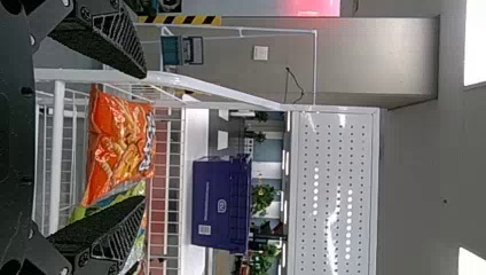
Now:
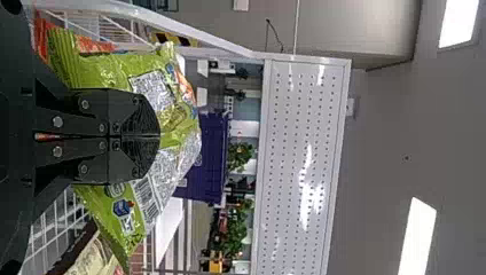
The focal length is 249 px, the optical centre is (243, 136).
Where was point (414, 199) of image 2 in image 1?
[462, 251]
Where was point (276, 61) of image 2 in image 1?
[303, 112]
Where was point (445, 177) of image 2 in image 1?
out of view
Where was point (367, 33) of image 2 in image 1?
[386, 75]
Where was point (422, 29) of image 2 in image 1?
[443, 68]
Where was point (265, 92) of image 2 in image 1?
[293, 142]
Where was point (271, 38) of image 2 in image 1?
[291, 84]
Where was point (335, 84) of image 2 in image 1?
[365, 132]
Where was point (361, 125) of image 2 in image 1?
[389, 165]
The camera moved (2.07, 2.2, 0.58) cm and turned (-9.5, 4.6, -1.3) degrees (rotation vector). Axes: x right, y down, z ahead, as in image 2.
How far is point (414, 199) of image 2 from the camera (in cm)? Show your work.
Match in image 1: (462, 251)
Lens distortion: small
With the camera's turn undone = (462, 251) rotated by (9.5, -4.6, 1.3) degrees = (416, 203)
Disparity in y = 203 - 199 = 4 px, too small to triangulate
Depth by eye: about 201.2 cm
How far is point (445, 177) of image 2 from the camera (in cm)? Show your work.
Match in image 1: out of view, so can't triangulate
Depth by eye: about 174.2 cm
